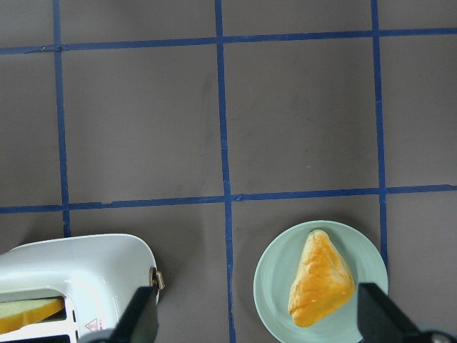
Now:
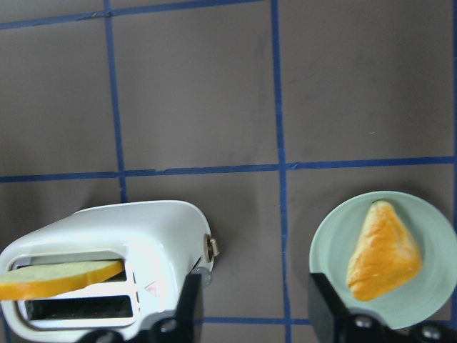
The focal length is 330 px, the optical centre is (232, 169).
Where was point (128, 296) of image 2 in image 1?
[67, 336]
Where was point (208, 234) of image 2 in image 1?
[154, 267]
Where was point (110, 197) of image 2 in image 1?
[52, 231]
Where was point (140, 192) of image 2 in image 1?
[84, 225]
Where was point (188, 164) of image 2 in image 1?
[135, 197]
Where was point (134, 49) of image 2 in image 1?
[82, 84]
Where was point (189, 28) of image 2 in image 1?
[138, 67]
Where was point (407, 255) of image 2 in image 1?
[341, 280]
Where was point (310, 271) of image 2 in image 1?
[255, 299]
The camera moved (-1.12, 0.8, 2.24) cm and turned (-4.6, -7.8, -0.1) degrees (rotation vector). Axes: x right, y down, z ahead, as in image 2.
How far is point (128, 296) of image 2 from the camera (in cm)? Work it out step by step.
Same point in image 1: (67, 336)
Lens distortion: small
With the camera's turn undone = (67, 336) rotated by (4.6, 7.8, 0.1) degrees = (124, 296)
Shift in x = 124 - 128 = -4 px, too small to triangulate
Depth ≈ 36.5 cm
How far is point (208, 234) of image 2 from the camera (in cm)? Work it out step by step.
Same point in image 1: (154, 267)
Lens distortion: small
With the camera's turn undone = (154, 267) rotated by (4.6, 7.8, 0.1) degrees = (201, 237)
Shift in x = 201 - 208 = -7 px, too small to triangulate
Depth ≈ 48.3 cm
